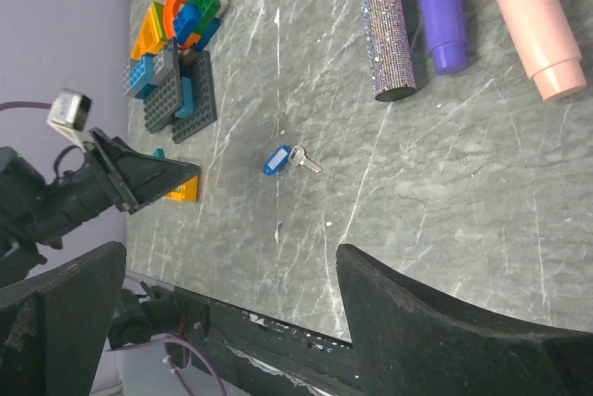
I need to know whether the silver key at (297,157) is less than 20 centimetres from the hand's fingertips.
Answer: no
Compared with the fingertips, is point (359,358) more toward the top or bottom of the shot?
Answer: bottom
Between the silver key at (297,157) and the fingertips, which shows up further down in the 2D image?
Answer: the fingertips
